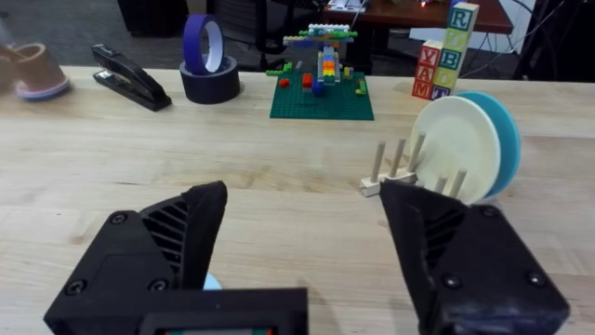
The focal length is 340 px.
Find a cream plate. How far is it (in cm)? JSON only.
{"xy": [457, 145], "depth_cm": 34.5}
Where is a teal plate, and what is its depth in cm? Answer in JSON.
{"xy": [498, 130], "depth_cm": 32.3}
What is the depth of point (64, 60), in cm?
274.9
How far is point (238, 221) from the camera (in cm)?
36.8
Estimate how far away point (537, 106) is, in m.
0.556
